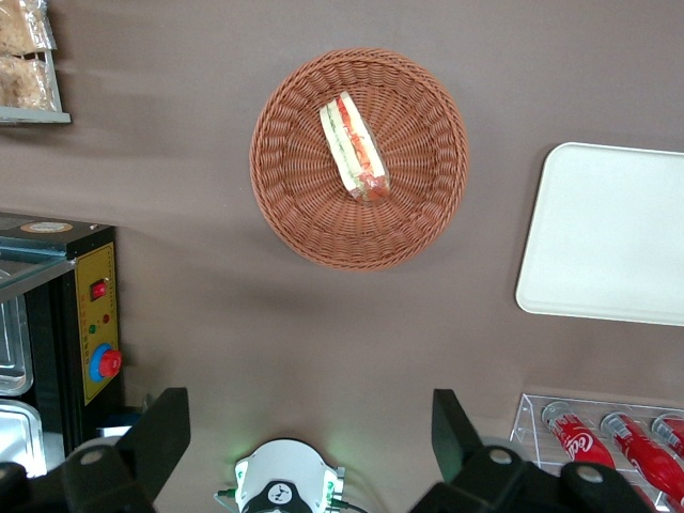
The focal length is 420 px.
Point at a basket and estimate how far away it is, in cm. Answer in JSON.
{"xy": [412, 114], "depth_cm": 57.2}
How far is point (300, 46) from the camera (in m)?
0.563
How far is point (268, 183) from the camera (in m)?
0.581
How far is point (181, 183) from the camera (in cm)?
62.1
